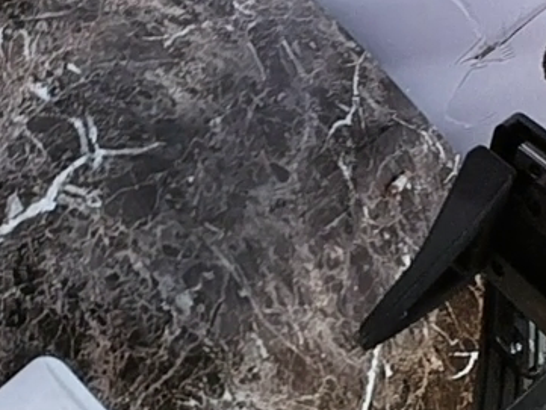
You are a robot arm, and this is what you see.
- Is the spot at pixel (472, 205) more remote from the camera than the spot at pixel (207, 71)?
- no
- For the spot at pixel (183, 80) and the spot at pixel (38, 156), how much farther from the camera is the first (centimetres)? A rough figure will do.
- 10 centimetres
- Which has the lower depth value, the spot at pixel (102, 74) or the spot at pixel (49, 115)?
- the spot at pixel (49, 115)
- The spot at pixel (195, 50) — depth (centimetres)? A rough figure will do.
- 37 centimetres
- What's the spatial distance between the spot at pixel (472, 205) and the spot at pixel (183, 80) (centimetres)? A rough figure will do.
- 23 centimetres
